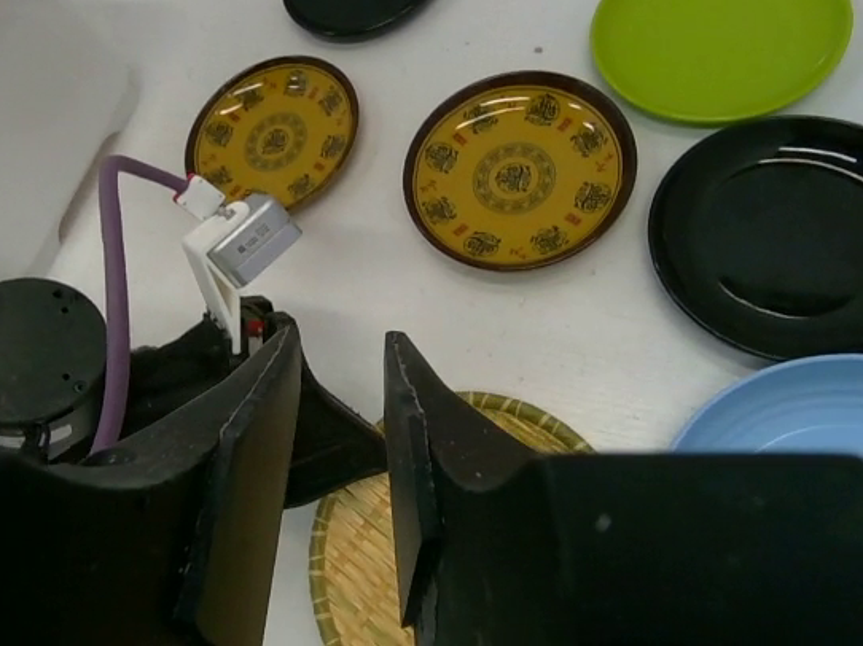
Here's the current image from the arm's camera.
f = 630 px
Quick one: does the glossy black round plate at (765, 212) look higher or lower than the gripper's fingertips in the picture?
higher
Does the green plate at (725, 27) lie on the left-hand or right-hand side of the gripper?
right
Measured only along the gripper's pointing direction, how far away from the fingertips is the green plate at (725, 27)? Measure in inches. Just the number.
12
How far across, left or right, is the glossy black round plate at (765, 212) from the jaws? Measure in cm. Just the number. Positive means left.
-24
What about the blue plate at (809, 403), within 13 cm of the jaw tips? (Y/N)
N
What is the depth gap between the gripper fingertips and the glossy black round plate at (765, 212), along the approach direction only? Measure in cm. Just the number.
18
